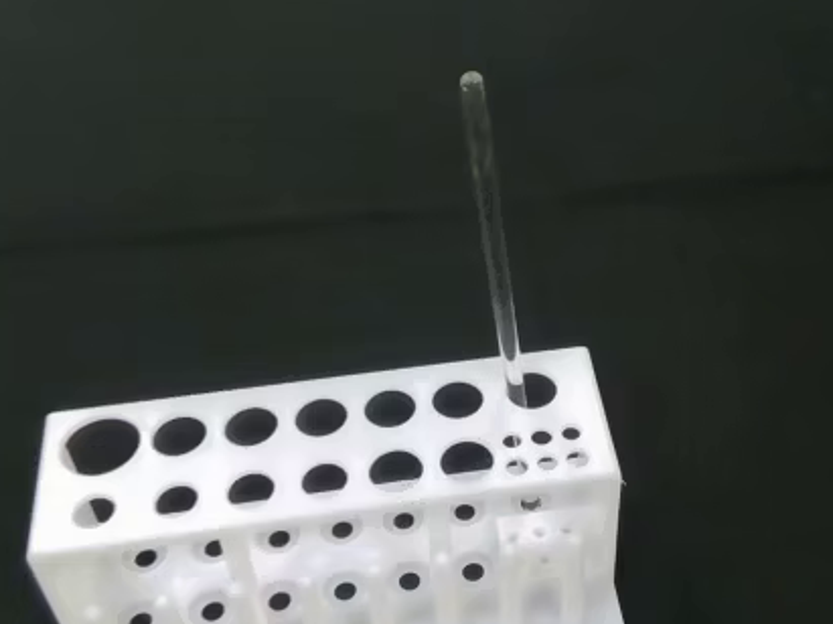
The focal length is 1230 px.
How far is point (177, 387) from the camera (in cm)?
64.0
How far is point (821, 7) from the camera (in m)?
0.896
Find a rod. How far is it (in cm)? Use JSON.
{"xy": [493, 236], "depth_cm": 45.9}
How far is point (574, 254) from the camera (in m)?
0.712
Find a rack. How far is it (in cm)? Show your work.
Location: (325, 550)
Opposite edges: (36, 581), (620, 497)
Size in the image = √((620 − 36)² + (581 − 497)²) = 590 px
Actual size ≈ 22.9 cm
Depth = focal length × actual size / size in the image = 1230 × 22.9 / 590 = 47.7 cm
